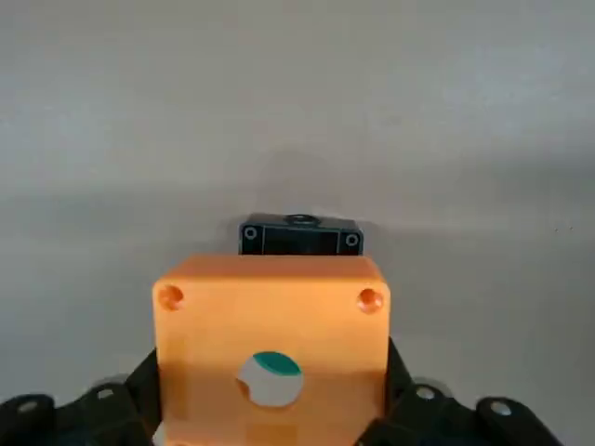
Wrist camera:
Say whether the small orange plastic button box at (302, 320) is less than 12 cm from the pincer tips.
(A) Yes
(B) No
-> (A)
